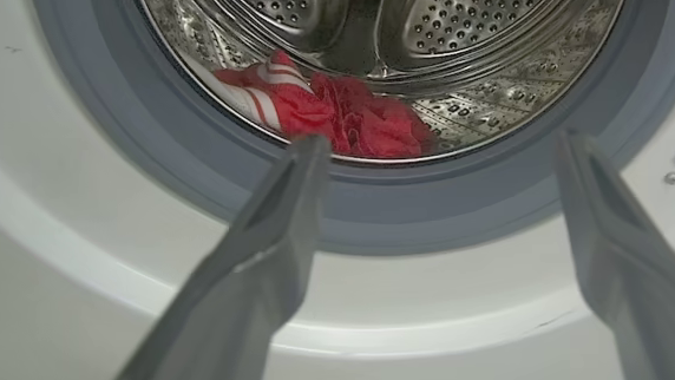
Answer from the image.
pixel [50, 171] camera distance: 37.3 centimetres.
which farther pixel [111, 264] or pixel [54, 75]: Pixel [111, 264].
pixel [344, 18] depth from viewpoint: 70.0 centimetres.
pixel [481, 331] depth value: 41.8 centimetres.
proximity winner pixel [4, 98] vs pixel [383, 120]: Pixel [4, 98].
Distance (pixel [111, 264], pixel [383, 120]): 22.0 centimetres.
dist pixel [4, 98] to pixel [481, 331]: 32.6 centimetres.
